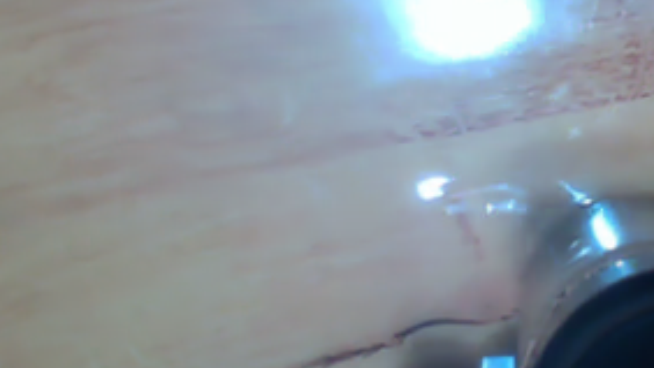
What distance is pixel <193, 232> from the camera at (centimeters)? 31.5
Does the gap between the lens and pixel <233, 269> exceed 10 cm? yes
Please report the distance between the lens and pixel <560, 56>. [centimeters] 29.1
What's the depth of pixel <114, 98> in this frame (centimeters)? 31.5
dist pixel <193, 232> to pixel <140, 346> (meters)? 0.037
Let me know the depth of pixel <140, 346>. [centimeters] 32.1
